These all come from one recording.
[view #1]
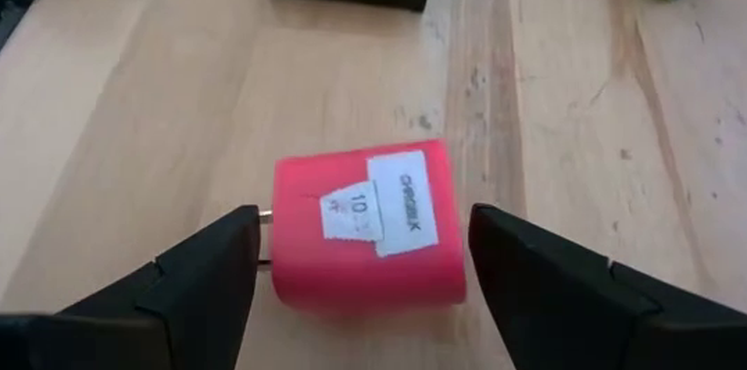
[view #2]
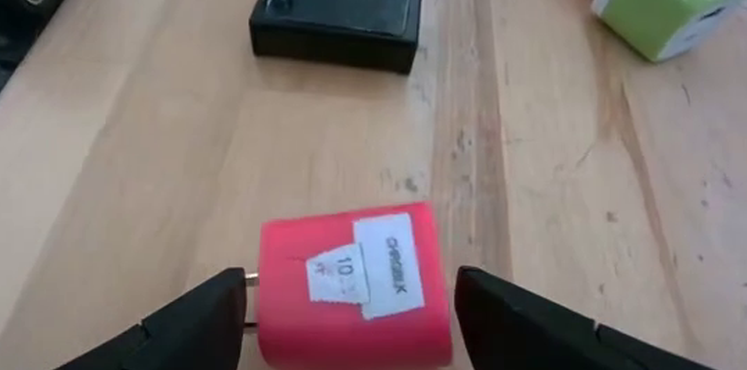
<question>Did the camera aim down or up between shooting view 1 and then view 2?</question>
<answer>Up.</answer>
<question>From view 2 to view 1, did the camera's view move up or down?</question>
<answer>Down.</answer>
